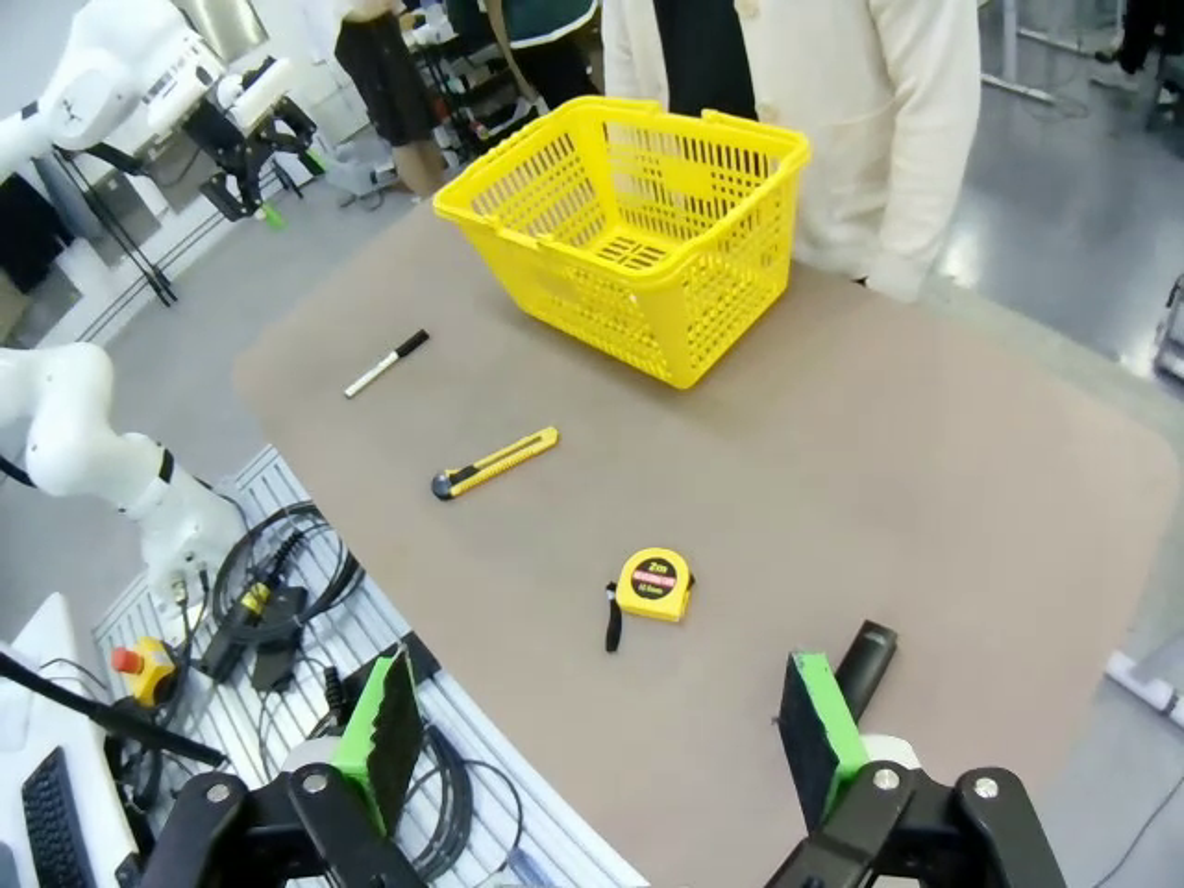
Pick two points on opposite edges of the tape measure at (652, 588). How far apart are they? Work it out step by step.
True size ~ 7.4 cm
Opposite edges: (610, 609), (688, 571)
Size in pixels = sqrt((688 - 610)**2 + (609 - 571)**2) = 87 px
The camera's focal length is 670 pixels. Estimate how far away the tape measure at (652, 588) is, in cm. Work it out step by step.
Depth = focal length * true size / size in pixels = 670 * 7.4 / 87 = 57.0 cm
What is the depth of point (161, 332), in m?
3.384
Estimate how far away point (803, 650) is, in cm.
49.6
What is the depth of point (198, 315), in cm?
329.5
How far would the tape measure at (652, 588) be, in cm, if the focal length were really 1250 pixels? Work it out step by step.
Depth = focal length * true size / size in pixels = 1250 * 7.4 / 87 = 106.3 cm
